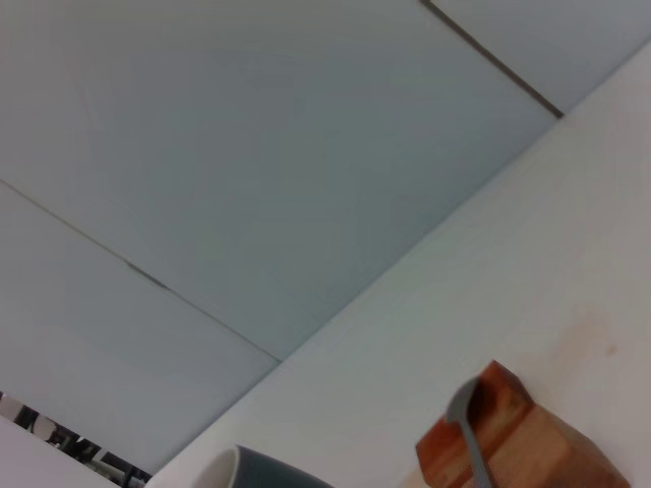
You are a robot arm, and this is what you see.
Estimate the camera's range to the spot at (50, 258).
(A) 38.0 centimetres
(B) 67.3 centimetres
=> B
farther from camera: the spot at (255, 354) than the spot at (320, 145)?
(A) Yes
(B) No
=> A
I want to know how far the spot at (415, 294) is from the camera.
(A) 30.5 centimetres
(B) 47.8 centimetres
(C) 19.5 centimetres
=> B
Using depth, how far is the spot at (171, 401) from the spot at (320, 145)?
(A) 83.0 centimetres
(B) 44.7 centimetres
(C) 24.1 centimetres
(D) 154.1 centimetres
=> B
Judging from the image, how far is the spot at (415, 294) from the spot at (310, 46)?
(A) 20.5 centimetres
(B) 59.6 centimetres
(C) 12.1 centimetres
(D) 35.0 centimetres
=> A
